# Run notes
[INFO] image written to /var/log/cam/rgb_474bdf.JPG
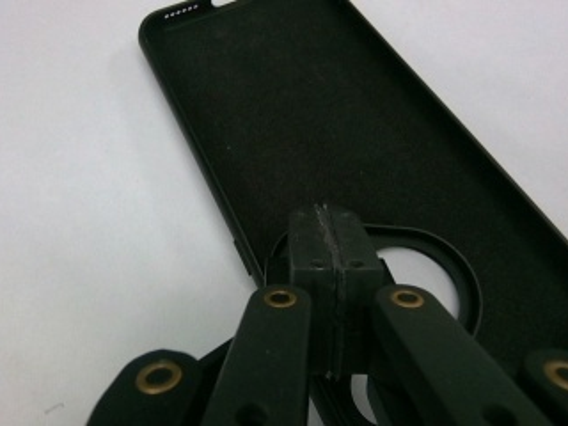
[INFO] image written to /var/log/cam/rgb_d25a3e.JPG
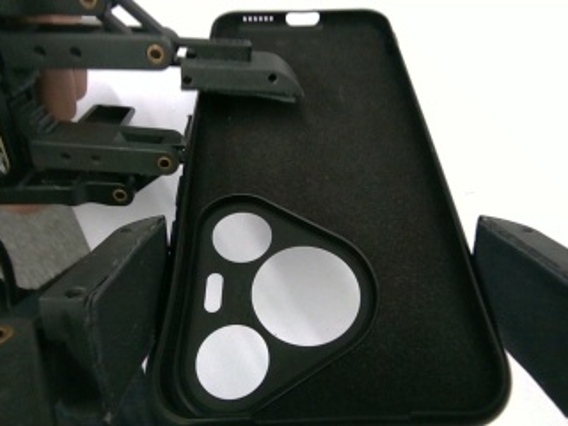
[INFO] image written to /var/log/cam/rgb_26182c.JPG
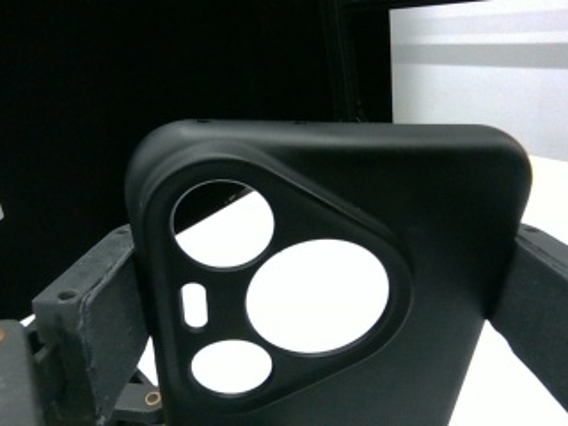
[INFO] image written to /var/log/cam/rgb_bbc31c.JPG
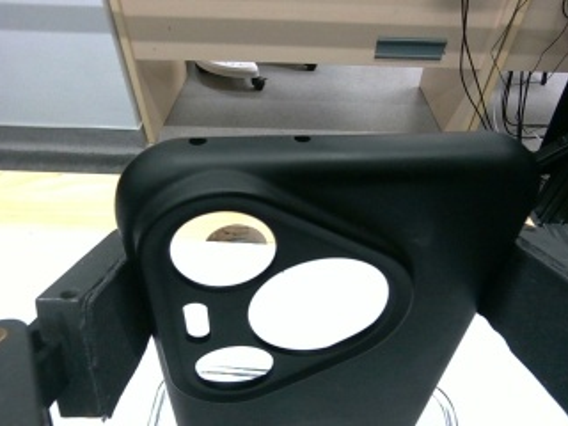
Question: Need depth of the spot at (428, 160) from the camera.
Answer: 7.0 cm

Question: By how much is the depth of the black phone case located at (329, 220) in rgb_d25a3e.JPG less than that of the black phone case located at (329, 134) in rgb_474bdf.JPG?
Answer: 2.7 cm

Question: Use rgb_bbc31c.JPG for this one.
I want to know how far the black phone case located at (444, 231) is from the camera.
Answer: 7.6 cm

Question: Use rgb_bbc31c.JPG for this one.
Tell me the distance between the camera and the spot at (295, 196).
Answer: 7.1 cm

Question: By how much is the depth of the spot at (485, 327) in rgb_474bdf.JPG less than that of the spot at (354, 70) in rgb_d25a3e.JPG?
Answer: 5.7 cm

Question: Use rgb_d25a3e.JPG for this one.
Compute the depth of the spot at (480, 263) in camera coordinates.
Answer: 9.1 cm

